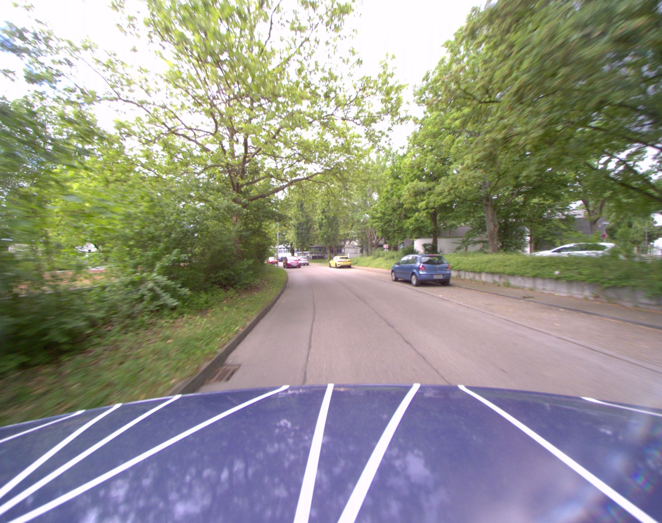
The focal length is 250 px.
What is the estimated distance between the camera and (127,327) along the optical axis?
16.1 ft

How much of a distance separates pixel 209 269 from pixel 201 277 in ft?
1.68

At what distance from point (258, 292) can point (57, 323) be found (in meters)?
7.59

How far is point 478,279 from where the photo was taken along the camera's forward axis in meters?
11.9

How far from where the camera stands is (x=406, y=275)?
481 inches

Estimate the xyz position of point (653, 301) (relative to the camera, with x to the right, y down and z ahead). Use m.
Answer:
(7.21, 0.90, 5.69)

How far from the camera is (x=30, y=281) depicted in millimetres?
4238

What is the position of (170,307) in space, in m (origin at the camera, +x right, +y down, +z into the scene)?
(-4.11, 1.18, 6.54)

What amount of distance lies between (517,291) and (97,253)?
13310mm

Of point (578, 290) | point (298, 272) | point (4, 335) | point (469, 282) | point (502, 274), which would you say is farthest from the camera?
point (298, 272)

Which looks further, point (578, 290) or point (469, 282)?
point (469, 282)

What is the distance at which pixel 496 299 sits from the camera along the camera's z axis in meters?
8.60

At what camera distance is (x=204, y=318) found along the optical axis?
254 inches

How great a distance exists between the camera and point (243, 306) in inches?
313

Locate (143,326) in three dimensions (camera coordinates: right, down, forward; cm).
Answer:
(-372, 128, 506)

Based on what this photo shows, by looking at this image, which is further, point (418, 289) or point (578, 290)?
point (418, 289)

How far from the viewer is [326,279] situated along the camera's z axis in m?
17.9

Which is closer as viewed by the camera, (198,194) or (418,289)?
(198,194)

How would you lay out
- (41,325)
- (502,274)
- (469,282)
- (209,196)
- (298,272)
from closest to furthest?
1. (41,325)
2. (209,196)
3. (502,274)
4. (469,282)
5. (298,272)

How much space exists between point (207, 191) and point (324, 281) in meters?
11.1

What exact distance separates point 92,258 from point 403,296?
972 centimetres

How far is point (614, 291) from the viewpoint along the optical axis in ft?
21.2

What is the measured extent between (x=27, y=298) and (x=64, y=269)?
163 cm
